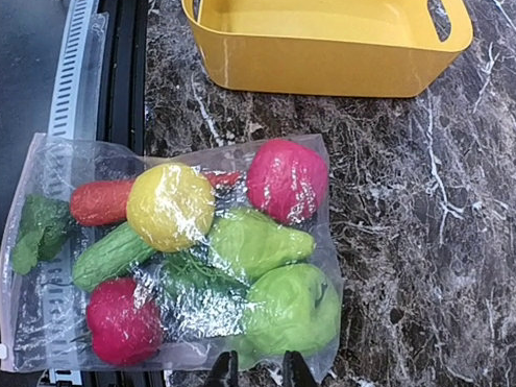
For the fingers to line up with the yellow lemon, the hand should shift 2.7 in left.
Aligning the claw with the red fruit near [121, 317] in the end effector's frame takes 4.3 in left and 4.6 in down.
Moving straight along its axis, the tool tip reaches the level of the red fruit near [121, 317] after 4.8 in.
